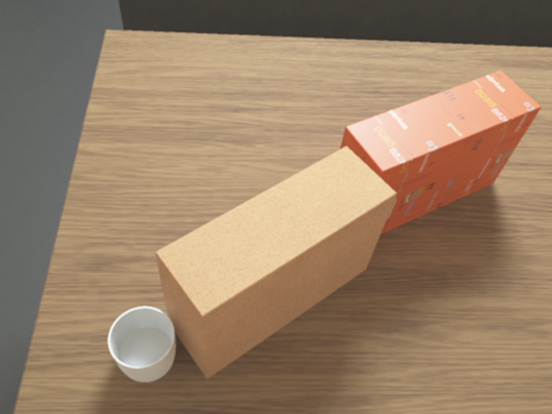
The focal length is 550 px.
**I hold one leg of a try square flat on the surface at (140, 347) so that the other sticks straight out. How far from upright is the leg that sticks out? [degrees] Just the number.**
0

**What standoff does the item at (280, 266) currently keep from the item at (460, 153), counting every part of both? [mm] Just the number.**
11

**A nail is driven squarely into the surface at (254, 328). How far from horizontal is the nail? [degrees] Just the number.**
0

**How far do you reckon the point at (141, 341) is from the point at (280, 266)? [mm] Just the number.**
153

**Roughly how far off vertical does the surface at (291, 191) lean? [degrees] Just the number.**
90

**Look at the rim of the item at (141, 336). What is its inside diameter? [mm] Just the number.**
47

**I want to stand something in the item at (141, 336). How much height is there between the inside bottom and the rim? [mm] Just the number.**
33

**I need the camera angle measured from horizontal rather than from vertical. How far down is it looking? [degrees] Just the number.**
54

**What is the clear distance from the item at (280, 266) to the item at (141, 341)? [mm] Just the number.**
4

